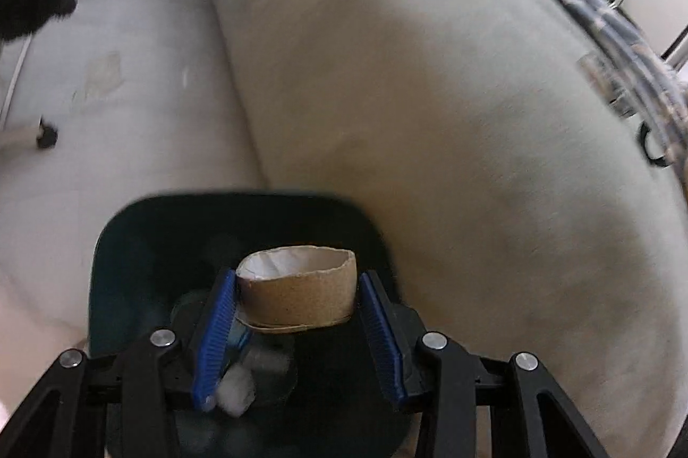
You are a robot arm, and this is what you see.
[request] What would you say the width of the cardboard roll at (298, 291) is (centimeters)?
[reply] Best guess: 4.1cm.
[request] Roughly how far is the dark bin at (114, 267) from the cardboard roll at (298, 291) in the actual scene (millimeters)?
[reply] About 176mm.
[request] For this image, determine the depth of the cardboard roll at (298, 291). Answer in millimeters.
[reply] I'd say 98mm.
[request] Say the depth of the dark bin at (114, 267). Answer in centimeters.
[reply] It's roughly 20.9cm from the lens.
